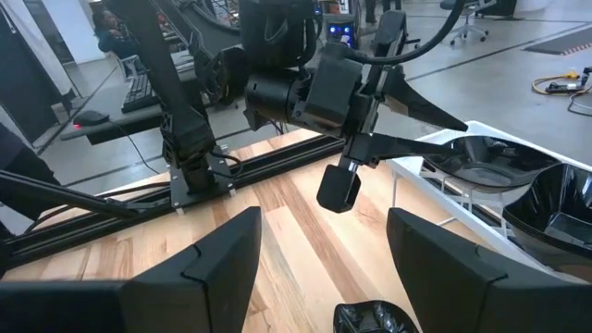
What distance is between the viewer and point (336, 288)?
1.307ft

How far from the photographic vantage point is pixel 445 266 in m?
0.072

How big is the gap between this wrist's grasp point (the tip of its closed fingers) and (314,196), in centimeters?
46.4

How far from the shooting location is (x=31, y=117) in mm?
3468

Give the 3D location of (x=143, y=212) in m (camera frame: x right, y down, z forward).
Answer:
(-0.294, 0.085, 0.580)

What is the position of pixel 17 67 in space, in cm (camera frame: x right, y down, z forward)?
(-318.3, -115.8, 342.0)

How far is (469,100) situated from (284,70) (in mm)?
2990

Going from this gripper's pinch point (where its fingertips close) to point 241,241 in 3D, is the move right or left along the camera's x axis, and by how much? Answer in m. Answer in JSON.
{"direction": "left", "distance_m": 0.025}

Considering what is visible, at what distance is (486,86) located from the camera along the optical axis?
292.2 cm

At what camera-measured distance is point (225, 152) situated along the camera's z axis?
0.749m

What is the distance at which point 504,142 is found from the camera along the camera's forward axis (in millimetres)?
301

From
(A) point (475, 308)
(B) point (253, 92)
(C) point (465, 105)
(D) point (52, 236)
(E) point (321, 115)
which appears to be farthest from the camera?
(C) point (465, 105)

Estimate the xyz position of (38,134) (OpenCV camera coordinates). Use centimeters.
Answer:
(-301.9, -39.7, 350.2)

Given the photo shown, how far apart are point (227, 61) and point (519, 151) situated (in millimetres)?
297

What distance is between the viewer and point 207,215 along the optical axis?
0.574m

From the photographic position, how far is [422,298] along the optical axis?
0.083 meters

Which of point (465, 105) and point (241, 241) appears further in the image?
point (465, 105)

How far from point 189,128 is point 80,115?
2.162ft

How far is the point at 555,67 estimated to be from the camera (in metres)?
3.000

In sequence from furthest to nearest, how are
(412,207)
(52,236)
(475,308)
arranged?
(52,236), (412,207), (475,308)

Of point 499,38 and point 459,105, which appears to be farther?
point 499,38

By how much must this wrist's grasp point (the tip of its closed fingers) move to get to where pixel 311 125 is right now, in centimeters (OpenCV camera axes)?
(0.3, -5.6, 15.3)

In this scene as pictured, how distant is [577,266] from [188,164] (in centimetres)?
54.3

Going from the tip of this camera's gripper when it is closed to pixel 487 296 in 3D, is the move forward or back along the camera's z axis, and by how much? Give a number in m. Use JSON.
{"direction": "back", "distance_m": 0.050}

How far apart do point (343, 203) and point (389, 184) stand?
329 millimetres

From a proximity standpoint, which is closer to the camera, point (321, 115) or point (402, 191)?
point (321, 115)

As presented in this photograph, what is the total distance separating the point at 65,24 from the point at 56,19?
103 millimetres
